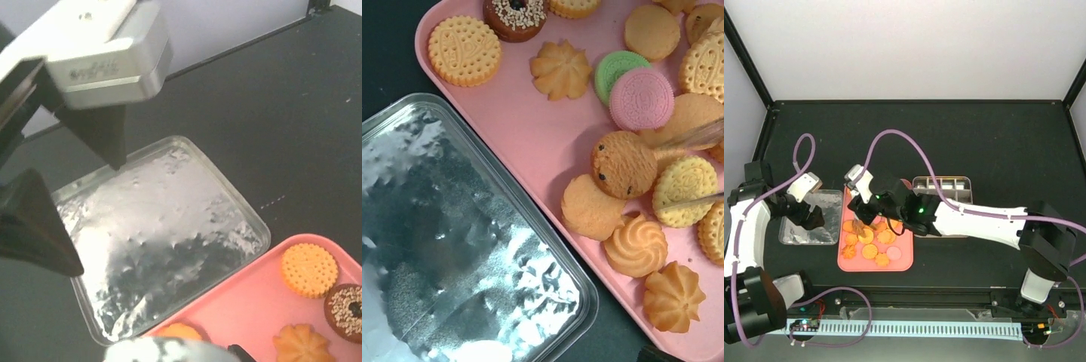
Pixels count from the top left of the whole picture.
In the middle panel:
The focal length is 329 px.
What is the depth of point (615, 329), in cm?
21.0
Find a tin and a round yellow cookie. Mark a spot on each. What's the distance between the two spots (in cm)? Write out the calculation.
Tin: pixel (384, 249), depth ≈ 20.2 cm
Round yellow cookie: pixel (685, 189), depth ≈ 20.5 cm
Difference across the image ≈ 19.2 cm
Depth difference = 20.5 − 20.2 = 0.3 cm
Total distance = √(difference across the image² + depth difference²) = √(19.2² + 0.3²) = 19.2 cm
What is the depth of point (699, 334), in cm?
21.1
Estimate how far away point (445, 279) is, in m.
0.203
